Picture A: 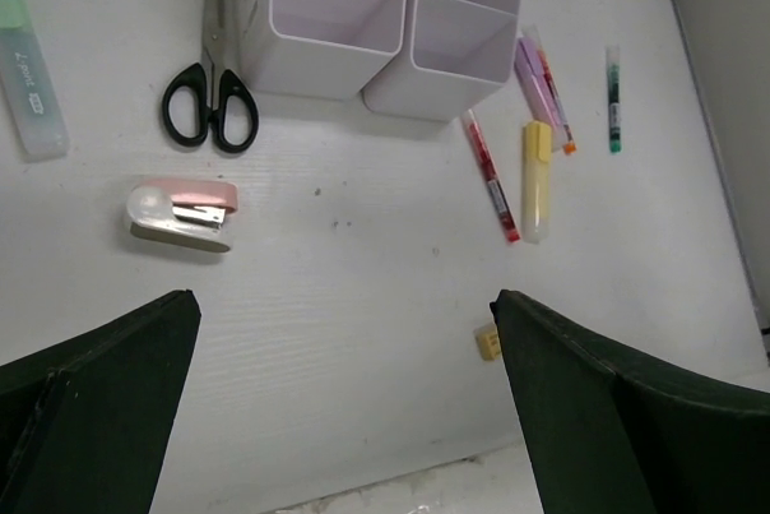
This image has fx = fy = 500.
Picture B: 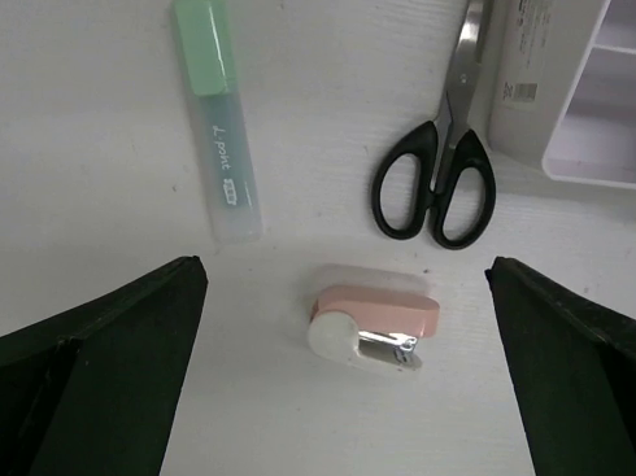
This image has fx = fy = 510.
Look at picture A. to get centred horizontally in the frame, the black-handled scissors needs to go right.
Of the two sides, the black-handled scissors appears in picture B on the right.
